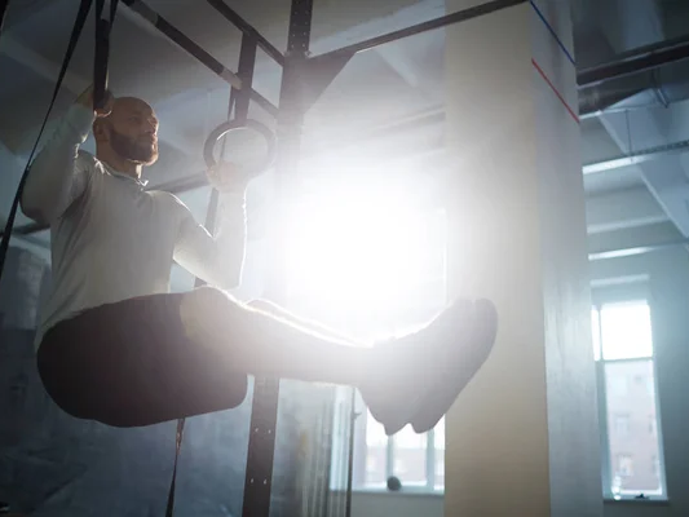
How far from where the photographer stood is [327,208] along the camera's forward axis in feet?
17.4

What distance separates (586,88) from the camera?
3319 mm

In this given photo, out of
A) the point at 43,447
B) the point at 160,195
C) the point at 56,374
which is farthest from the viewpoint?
the point at 43,447

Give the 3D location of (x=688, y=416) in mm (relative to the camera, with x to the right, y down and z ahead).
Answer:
(2998, 1381, 5632)

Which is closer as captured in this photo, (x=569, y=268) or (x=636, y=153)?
(x=569, y=268)

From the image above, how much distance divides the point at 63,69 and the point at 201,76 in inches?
105

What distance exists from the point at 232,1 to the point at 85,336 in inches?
92.5

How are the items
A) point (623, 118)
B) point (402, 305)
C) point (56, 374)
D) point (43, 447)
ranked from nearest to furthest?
point (56, 374), point (623, 118), point (43, 447), point (402, 305)

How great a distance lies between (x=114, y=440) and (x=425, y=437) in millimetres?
3417

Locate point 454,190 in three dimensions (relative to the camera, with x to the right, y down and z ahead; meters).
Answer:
(0.40, -0.25, 2.36)

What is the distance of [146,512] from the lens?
5.72 m

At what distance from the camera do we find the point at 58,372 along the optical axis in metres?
1.41

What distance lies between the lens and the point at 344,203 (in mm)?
5301

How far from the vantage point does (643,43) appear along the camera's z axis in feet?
11.3

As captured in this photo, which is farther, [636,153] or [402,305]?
[402,305]

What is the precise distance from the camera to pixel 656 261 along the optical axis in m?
6.20

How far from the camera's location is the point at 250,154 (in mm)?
4801

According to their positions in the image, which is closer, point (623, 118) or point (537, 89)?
point (537, 89)

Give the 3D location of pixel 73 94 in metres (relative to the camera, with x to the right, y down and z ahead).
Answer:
(-1.76, -1.06, 4.17)

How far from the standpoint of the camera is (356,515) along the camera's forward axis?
7063mm

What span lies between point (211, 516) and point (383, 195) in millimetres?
3561

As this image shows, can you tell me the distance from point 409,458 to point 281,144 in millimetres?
16867

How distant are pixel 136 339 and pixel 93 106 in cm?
50
